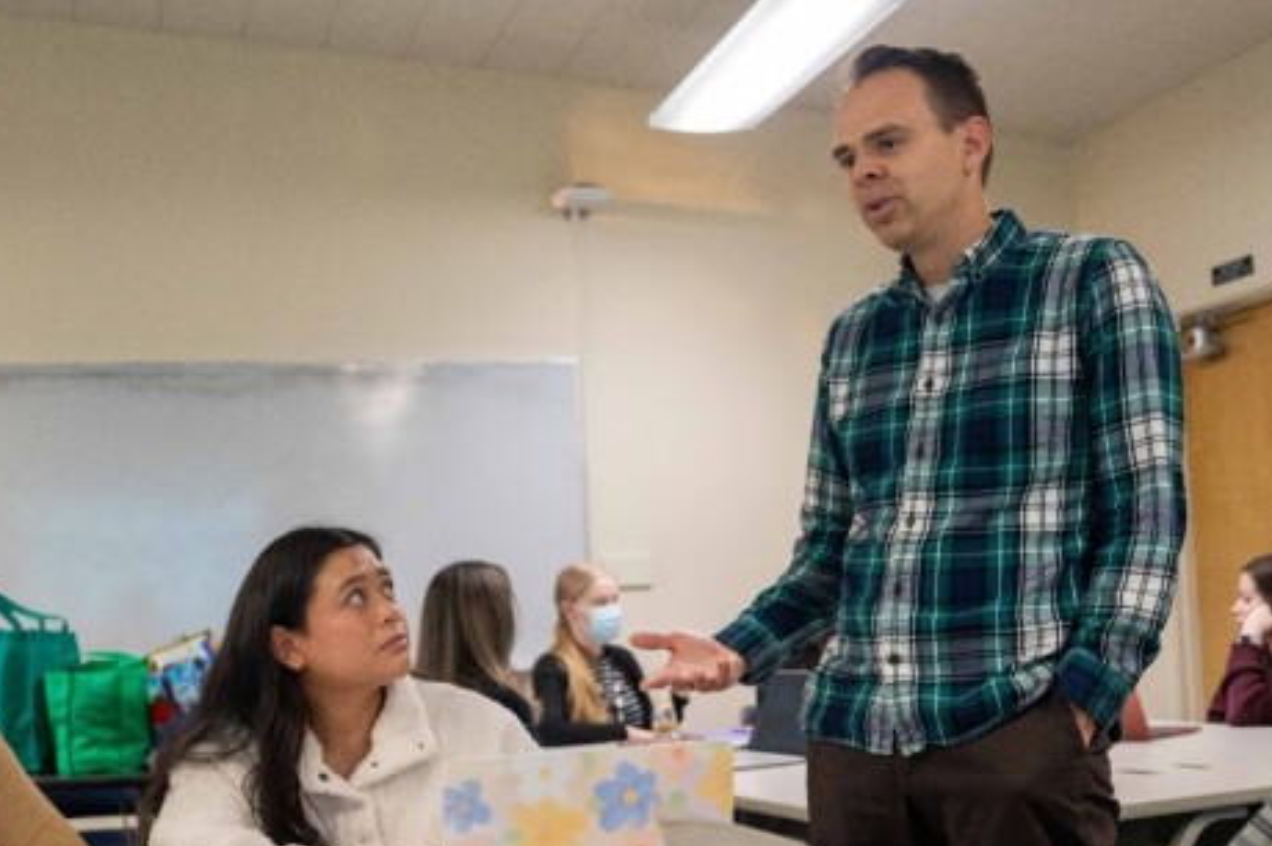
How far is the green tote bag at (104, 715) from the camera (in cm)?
440.2
